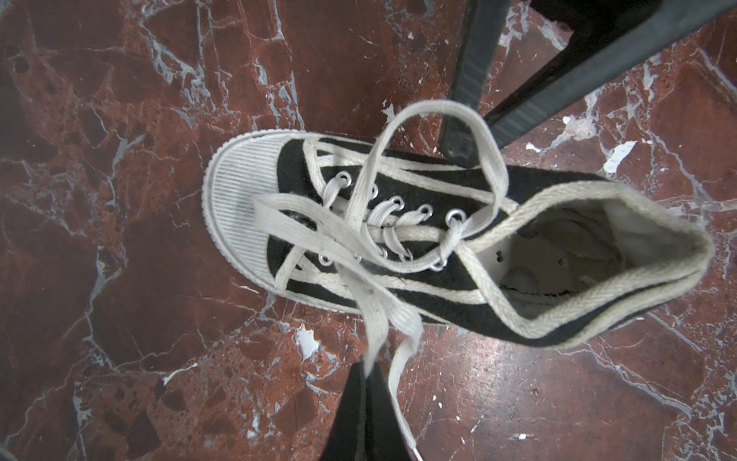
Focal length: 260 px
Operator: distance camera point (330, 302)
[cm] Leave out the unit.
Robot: 14.3
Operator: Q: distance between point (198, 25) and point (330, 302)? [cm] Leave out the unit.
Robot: 20.0
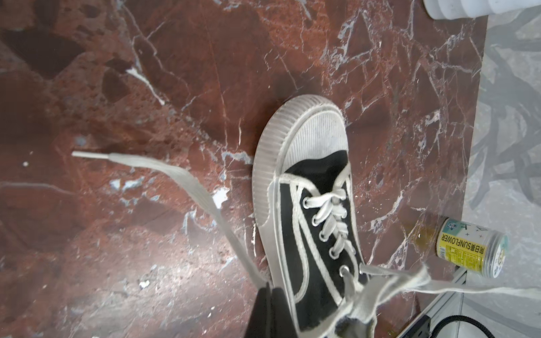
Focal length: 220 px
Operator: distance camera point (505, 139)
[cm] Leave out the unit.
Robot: 49.0
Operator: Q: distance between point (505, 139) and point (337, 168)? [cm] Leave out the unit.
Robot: 53.9
